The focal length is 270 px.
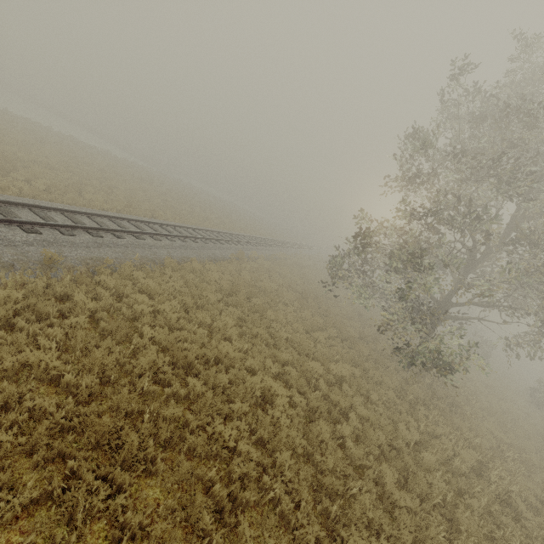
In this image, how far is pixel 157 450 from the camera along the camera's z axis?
5.12 m

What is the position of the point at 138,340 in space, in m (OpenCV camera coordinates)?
(-3.49, 1.79, 7.13)

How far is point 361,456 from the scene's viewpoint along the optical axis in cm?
721

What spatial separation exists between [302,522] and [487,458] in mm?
9500

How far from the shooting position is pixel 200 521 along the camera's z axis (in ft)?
13.6

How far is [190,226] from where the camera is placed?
20016 millimetres

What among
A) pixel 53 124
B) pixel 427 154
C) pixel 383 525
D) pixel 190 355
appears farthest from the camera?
pixel 53 124

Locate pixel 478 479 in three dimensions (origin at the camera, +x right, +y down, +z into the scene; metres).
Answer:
(6.77, 6.82, 8.93)

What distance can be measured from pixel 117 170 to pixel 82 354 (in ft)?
88.6

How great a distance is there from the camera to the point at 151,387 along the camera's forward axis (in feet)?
19.7

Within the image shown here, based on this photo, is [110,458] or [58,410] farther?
[58,410]

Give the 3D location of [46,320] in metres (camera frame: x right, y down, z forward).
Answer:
(-5.43, 1.16, 6.54)

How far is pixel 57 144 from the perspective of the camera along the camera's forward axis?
81.4ft

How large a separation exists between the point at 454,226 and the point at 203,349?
36.2 ft

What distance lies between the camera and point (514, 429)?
47.8 feet

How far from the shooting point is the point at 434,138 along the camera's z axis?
10.2 meters

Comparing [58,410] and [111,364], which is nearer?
[58,410]

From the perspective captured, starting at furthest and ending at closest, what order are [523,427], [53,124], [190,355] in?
[53,124]
[523,427]
[190,355]

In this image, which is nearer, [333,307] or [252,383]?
[252,383]

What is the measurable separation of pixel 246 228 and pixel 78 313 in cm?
2807

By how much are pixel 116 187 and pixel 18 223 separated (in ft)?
49.4

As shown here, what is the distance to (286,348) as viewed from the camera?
36.6ft
